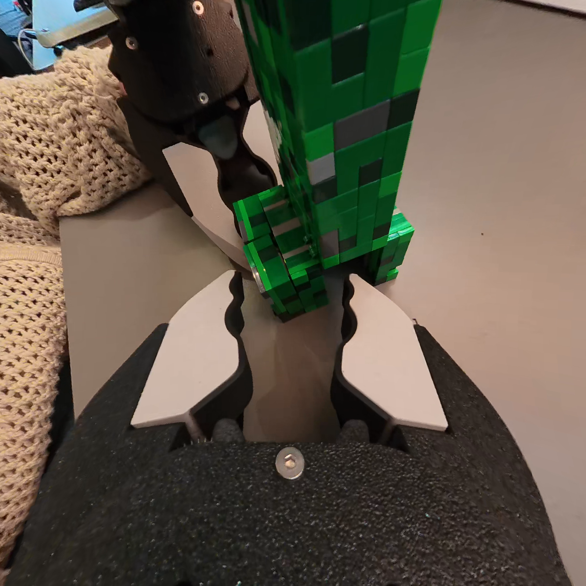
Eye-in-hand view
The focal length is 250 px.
Q: Range to the spot at <139, 328>? No need to be exact.
A: 7 in.
Q: Guess how far the spot at <332, 237> is from the lens. No need to be exact.
A: 4 in.
Q: The spot at <150, 5> — depth? No need to be exact.
A: 5 in.
Q: Which of the two, the spot at <388, 338> or the spot at <576, 197>, is further from the camera?
A: The spot at <576, 197>.
Q: What's the distance from my viewpoint to the spot at <551, 414>? No need to be exact.
A: 5 in.
Q: Say whether the spot at <466, 363> is located less than 2 in from the camera that shot this.
A: No.
